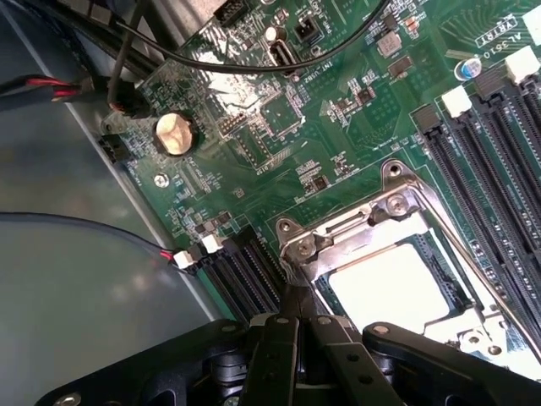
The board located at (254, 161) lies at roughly 15.9 centimeters from the camera.
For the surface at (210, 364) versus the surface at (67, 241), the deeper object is the surface at (67, 241).
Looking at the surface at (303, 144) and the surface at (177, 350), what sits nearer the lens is the surface at (177, 350).
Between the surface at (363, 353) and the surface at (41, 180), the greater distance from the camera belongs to the surface at (41, 180).
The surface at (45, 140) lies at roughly 15.2 centimeters from the camera.
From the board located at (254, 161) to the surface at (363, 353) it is 9.8 centimeters.
